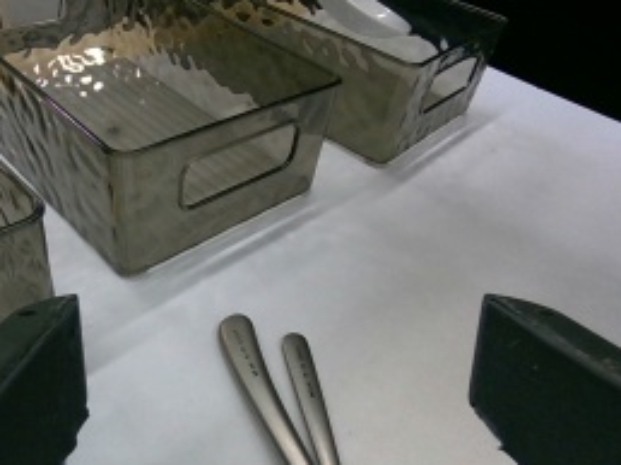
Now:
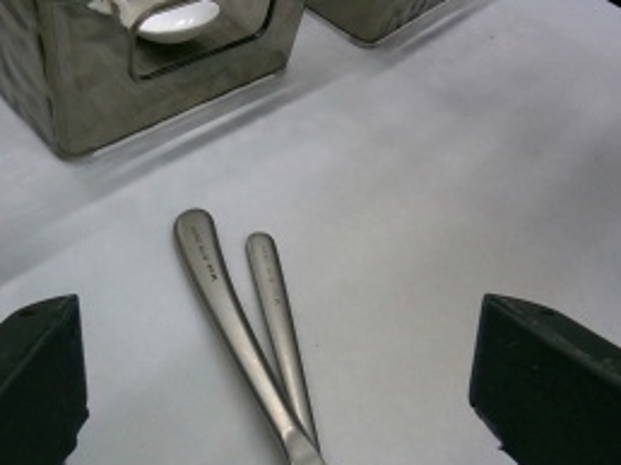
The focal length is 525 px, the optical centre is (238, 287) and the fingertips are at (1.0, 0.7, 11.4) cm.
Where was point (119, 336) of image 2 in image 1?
[173, 427]
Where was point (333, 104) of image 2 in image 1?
[354, 217]
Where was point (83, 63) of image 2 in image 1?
[142, 200]
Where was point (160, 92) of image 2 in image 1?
[203, 217]
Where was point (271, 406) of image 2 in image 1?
out of view
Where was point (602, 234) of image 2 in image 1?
[617, 323]
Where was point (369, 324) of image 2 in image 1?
[397, 412]
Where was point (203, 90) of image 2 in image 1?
[240, 212]
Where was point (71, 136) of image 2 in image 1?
[130, 256]
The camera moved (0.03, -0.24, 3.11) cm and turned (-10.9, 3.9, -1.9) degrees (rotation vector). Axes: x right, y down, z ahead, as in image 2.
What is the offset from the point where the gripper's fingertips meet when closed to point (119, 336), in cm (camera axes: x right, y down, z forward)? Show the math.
In image 1: (173, 427)
Lens distortion: small
Corrected for the turn = (173, 427) rotated by (10.9, -3.9, 1.9) degrees = (136, 322)
Disparity in x = 136 - 119 = 17 px
Pixels from centre = 136 - 238 = -102 px
Depth = (focal length * move right - pixels from centre * move ahead) / disparity = (525 * 0.03 - (-102) * 3.11) / 17 = (15.75 - (-317.22)) / 17 = 332.97 / 17 = 19.6 cm
Right of the camera = (x - centre x) * depth / focal length = (119 - 238) * 19.6 / 525 = -4.4 cm
Down from the camera = (y - centre y) * depth / focal length = (336 - 287) * 19.6 / 525 = 1.8 cm
Offset = (right, down, depth) - fingertips = (-4.4, 1.8, 19.6) - (1.0, 0.7, 11.4) = (-5.4, 1.1, 8.2) cm
Between the fingers? no
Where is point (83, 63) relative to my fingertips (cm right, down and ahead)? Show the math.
In image 1: (142, 200)
Lens distortion: small, but the parallax is too slight for a reliable depth
Depth ~ 19.8 cm
Right of the camera = (x - centre x) * depth / focal length = (83 - 238) * 19.8 / 525 = -5.8 cm
Down from the camera = (y - centre y) * depth / focal length = (63 - 287) * 19.8 / 525 = -8.4 cm
Offset = (right, down, depth) - fingertips = (-5.8, -8.4, 19.8) - (1.0, 0.7, 11.4) = (-6.8, -9.1, 8.4) cm
Between the fingers? no
